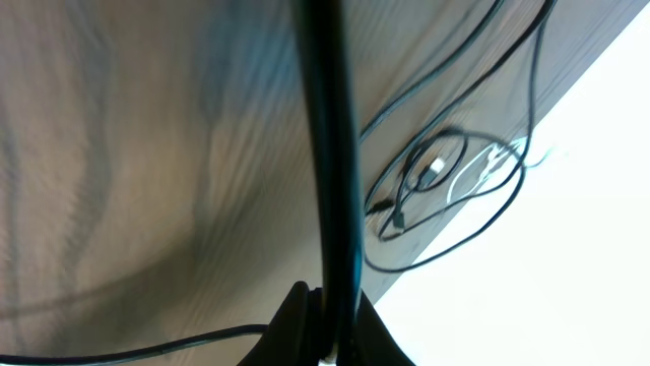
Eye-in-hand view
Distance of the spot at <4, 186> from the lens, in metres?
about 0.110 m
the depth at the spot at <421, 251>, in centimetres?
about 69.6 cm
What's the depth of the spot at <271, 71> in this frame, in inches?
about 5.7 in
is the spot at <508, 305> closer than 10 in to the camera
no
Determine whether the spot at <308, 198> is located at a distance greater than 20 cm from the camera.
yes
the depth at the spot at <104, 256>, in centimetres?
about 16.0 cm
